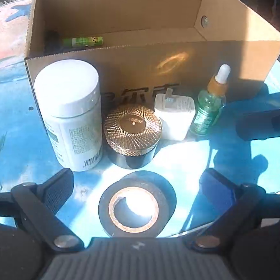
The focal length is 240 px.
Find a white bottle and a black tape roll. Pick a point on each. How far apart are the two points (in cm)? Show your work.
White bottle: at (71, 115), depth: about 17.6 cm
Black tape roll: at (137, 205), depth: about 22.2 cm
Gap in the image plane: about 10.0 cm
Depth gap = 22.2 - 17.6 = 4.6 cm
Total distance = sqrt(gap in the image plane^2 + depth gap^2) = sqrt(10.0^2 + 4.6^2) = 11.0 cm
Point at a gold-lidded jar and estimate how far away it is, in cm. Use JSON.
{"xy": [132, 133], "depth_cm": 23.0}
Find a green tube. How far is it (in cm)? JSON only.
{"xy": [82, 41], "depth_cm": 37.7}
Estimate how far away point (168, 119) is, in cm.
25.5
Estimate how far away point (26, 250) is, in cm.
5.2
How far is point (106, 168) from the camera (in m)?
0.252
